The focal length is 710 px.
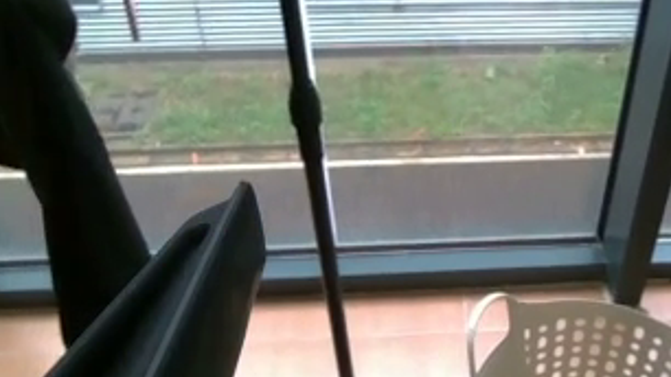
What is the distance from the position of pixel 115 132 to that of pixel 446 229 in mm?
749

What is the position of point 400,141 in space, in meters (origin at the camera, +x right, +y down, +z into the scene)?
(0.145, -0.102, 1.573)

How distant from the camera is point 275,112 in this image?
4.991ft

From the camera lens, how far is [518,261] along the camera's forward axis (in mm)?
1621

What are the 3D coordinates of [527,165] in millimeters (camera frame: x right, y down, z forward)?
(446, -56, 1620)

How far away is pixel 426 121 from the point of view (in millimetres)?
1542

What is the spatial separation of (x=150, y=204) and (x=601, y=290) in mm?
1058

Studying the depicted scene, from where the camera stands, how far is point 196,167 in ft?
5.28

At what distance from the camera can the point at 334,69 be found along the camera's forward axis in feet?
4.77

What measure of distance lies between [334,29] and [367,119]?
212 mm

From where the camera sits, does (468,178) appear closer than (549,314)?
No

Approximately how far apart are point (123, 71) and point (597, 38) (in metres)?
0.93

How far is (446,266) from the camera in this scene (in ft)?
5.27

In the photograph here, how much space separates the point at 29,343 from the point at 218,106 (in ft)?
2.08

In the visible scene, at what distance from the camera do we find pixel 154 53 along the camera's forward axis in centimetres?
143.7

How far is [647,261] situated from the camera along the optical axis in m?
1.50

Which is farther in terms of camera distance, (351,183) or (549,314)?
(351,183)

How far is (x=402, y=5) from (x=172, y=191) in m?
0.65

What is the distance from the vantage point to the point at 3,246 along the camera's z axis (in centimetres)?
172.6

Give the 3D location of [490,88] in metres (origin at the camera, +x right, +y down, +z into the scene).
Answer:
(0.328, -0.212, 1.496)
